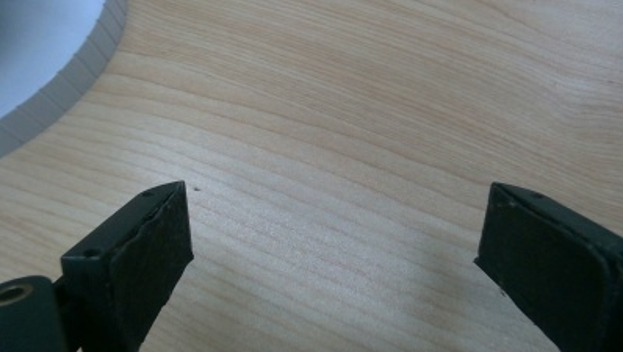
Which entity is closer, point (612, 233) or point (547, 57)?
point (612, 233)

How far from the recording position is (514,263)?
8.1 cm

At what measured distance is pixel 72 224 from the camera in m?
0.124

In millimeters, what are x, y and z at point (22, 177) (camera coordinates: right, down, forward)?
(-115, 1, 132)

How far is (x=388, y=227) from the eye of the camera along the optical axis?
0.122 metres

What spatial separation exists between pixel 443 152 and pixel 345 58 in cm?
6.1

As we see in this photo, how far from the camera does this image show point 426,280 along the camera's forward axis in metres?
0.114

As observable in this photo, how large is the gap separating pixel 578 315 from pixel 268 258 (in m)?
0.084

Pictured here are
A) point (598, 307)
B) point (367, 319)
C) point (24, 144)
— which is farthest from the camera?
point (24, 144)

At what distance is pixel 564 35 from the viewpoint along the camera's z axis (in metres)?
0.158

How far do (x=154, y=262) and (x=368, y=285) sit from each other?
0.070 metres

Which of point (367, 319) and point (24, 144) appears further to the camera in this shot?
point (24, 144)

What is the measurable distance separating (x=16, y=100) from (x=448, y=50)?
0.598 feet

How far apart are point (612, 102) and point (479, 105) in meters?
0.054

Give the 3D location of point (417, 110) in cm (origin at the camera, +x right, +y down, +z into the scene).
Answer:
(4.4, -2.7, 14.2)

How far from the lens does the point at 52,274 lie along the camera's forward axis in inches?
4.59

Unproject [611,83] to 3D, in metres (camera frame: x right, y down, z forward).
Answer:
(0.127, -0.039, 0.146)

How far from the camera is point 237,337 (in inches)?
4.25

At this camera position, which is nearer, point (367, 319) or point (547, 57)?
point (367, 319)

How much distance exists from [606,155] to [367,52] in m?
0.103

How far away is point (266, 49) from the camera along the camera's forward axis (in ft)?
0.516

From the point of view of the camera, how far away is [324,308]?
0.111 metres

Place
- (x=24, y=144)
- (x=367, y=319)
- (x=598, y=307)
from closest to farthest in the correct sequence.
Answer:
(x=598, y=307), (x=367, y=319), (x=24, y=144)
